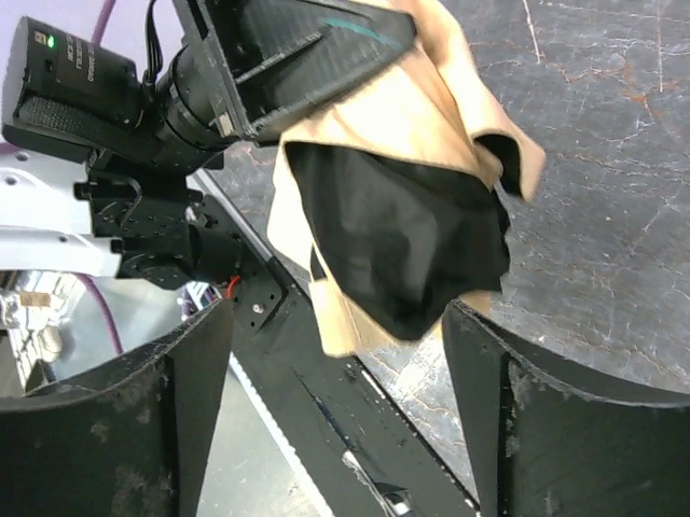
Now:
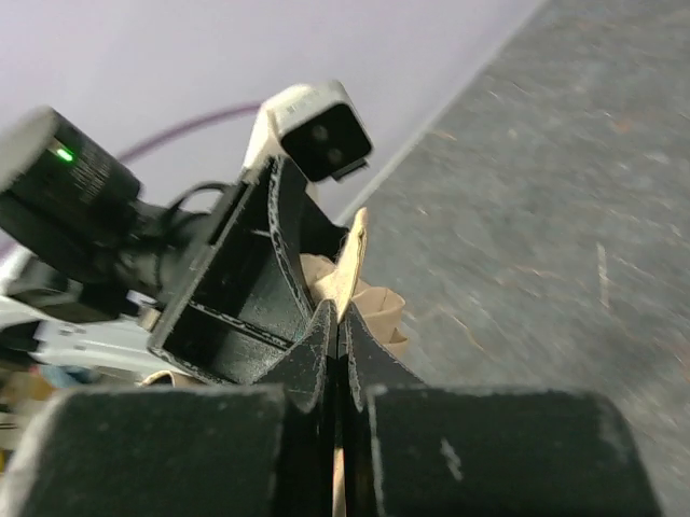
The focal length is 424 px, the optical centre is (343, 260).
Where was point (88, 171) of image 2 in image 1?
moved
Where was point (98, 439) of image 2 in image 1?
on the gripper
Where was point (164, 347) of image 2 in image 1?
moved
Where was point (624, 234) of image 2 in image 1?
out of view
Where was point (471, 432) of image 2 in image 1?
on the gripper
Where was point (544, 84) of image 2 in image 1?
out of view
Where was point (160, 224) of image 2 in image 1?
moved
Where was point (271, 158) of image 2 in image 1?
moved
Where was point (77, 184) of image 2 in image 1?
moved
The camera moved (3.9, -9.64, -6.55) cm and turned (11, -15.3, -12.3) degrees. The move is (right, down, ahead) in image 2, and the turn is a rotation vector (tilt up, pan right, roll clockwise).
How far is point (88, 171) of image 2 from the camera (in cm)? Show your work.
Match in image 1: it moved, so can't triangulate
Depth by eye: about 20.0 cm
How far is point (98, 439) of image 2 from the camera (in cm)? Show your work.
Match in image 1: it moves with the camera, so can't triangulate
Depth by eye: about 3.2 cm
